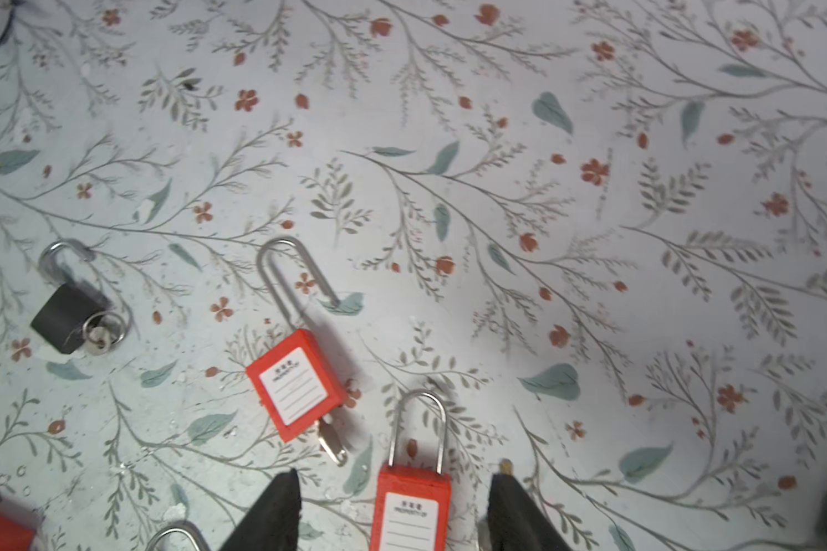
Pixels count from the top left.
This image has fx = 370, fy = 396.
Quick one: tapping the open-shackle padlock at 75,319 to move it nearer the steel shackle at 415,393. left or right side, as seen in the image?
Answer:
Left.
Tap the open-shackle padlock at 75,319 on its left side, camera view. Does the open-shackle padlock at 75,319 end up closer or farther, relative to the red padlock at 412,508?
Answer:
Closer.
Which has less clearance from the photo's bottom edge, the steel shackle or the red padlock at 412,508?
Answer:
The red padlock.
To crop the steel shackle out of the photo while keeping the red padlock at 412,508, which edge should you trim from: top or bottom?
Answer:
Top.
